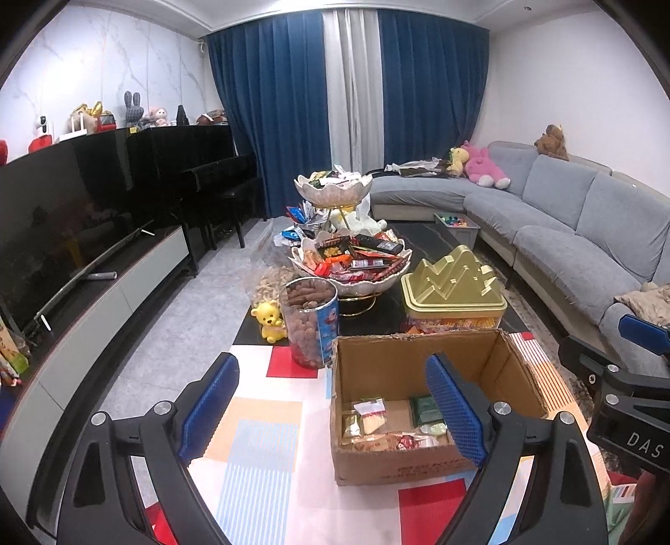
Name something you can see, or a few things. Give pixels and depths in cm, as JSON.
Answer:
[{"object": "worktop", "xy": [268, 440], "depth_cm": 33.3}, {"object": "gold-lidded tin", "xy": [454, 289], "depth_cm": 41.6}, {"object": "cardboard box", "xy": [402, 461], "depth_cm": 19.8}]

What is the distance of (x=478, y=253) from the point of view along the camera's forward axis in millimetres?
1679

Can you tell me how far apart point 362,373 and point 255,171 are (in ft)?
8.55

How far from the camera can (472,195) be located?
1.62 metres

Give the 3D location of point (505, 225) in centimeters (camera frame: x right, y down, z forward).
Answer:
(99.1, -34.2, 120.8)

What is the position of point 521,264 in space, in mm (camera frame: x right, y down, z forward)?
(1017, -111, 1110)

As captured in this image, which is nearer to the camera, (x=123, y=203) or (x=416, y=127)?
(x=123, y=203)

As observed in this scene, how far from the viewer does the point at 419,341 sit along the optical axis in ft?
1.00

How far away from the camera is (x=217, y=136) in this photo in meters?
2.04

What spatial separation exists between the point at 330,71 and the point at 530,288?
2516 mm

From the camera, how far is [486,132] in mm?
2145

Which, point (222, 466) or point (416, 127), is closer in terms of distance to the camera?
point (222, 466)

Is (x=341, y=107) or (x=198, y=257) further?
(x=341, y=107)

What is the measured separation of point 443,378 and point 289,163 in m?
2.65

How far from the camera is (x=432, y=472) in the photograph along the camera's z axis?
23.2 cm

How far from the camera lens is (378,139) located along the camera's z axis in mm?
2307

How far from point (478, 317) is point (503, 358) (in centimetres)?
15.3

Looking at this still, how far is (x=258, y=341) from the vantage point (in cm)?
52.6
